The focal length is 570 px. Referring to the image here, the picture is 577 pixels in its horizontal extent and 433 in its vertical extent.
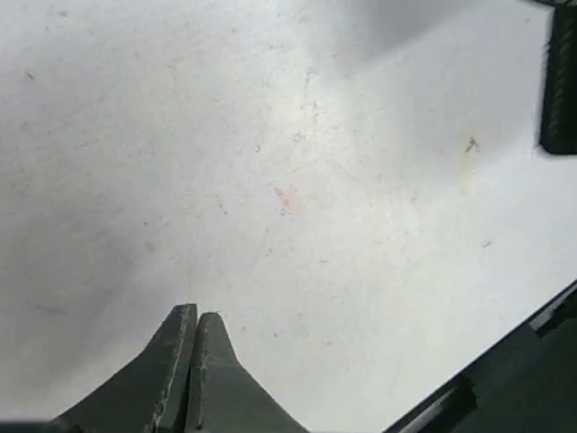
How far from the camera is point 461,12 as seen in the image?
0.811 feet

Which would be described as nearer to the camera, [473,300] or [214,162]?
[214,162]

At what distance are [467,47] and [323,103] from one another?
7.8cm

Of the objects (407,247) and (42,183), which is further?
(407,247)

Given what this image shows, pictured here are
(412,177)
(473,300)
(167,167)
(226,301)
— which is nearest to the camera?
(167,167)

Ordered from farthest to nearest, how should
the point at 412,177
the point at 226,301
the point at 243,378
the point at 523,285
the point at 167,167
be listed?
the point at 523,285, the point at 412,177, the point at 226,301, the point at 167,167, the point at 243,378

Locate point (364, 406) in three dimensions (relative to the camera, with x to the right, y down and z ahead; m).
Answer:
(0.033, 0.084, 0.252)

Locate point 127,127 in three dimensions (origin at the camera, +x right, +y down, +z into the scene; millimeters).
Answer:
(-49, -27, 171)

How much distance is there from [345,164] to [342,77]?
3.2 cm

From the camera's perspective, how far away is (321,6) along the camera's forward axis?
8.12 inches

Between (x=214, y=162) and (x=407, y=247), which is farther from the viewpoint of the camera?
(x=407, y=247)

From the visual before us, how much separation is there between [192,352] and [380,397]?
0.170m

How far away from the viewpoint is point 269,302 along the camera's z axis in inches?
8.38

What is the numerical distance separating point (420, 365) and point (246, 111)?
149 mm

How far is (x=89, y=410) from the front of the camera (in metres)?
0.078

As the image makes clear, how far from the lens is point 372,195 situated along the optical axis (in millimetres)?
235

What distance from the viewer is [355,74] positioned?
220mm

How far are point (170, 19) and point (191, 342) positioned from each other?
10.5 cm

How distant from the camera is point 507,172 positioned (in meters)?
0.283

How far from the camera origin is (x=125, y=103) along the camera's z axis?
0.170 metres

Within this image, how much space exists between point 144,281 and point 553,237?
226 mm

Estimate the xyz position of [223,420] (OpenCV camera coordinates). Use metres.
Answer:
(-0.009, 0.028, 0.077)

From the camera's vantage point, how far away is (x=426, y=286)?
0.263 metres
